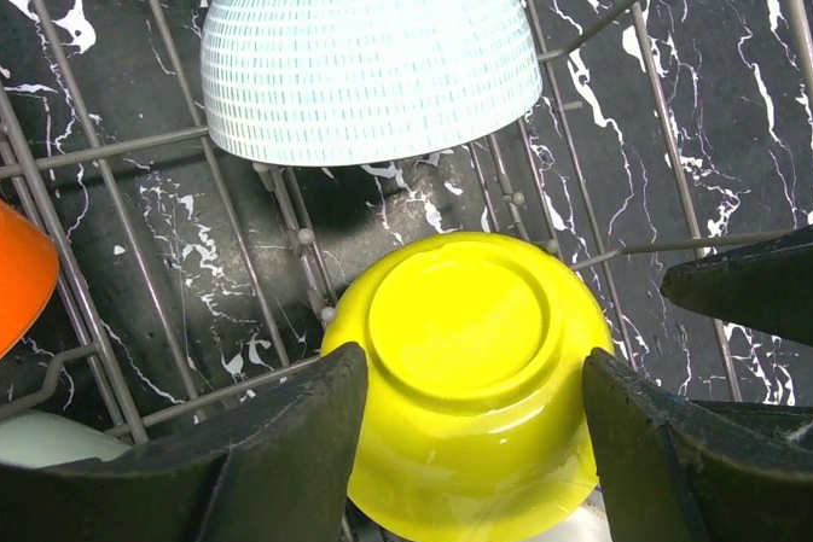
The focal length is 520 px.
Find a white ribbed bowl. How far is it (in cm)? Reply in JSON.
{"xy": [349, 81], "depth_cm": 13.0}
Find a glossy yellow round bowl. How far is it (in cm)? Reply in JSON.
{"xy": [470, 316], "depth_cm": 15.9}
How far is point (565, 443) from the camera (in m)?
0.150
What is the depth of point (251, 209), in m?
0.258
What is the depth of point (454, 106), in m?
0.137
